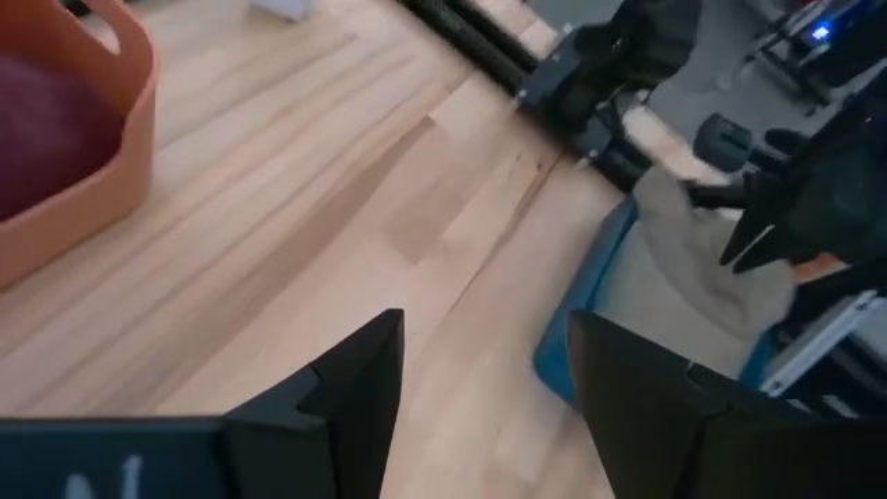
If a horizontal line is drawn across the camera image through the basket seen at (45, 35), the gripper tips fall below it.
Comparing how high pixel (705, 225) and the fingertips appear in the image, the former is higher.
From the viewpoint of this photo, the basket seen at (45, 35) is 27.2 centimeters away.
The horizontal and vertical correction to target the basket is 25.7 centimeters to the left and 8.8 centimeters up.
